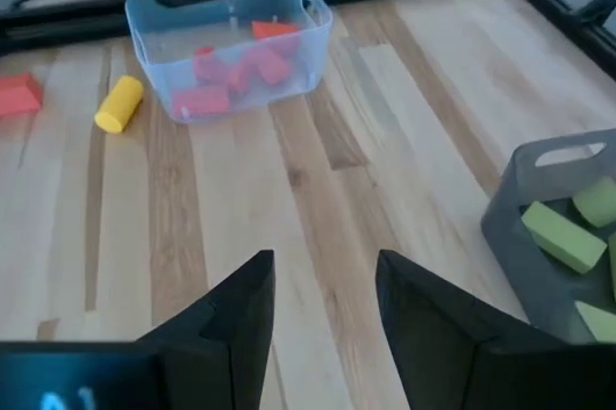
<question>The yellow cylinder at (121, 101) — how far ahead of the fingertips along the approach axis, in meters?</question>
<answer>approx. 0.316 m</answer>
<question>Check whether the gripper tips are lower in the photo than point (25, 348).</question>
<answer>no</answer>
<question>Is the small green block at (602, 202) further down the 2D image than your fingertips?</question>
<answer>no</answer>
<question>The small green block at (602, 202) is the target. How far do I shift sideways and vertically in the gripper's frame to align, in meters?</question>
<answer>right 0.253 m / down 0.055 m</answer>
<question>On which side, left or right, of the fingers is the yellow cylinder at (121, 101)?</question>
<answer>left</answer>
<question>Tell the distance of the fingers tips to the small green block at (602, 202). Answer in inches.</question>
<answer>approx. 12.8 in</answer>
